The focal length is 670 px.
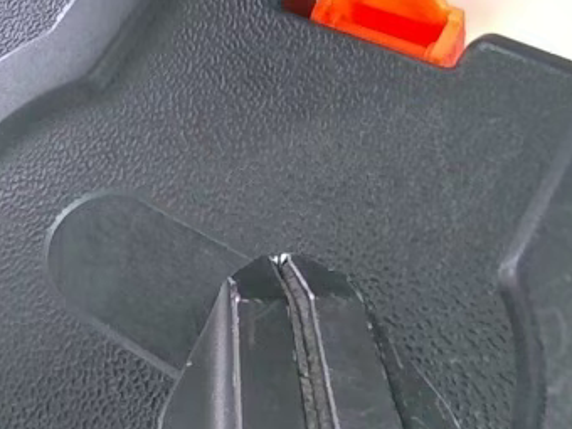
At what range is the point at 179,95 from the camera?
0.12 meters

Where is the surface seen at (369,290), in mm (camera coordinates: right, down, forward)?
(13, 12, 104)

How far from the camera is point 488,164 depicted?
110 millimetres

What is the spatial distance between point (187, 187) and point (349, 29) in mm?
45

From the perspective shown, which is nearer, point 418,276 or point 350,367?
point 350,367

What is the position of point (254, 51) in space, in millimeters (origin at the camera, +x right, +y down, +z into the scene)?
(-6, -30, 123)

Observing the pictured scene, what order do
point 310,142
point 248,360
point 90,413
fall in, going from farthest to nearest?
point 310,142, point 90,413, point 248,360

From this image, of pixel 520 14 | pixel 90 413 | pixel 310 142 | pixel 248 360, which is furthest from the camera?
pixel 520 14

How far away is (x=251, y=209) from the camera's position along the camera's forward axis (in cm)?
11.0

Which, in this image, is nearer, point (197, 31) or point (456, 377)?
point (456, 377)

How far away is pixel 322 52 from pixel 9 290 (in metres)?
0.07

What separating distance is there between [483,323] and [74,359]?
63 mm

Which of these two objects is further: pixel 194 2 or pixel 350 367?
pixel 194 2

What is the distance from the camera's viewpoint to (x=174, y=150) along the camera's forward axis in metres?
0.12

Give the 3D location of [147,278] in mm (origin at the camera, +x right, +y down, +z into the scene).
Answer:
(-23, 11, 108)

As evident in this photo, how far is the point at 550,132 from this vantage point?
111 mm

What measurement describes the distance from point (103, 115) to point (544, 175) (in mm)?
77

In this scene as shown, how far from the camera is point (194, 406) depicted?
2.52 inches

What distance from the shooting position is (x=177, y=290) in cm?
10.6

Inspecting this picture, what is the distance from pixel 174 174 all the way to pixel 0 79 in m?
0.04

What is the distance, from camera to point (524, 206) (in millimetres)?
106

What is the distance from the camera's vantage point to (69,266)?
0.363 feet

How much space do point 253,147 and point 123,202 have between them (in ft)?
0.08
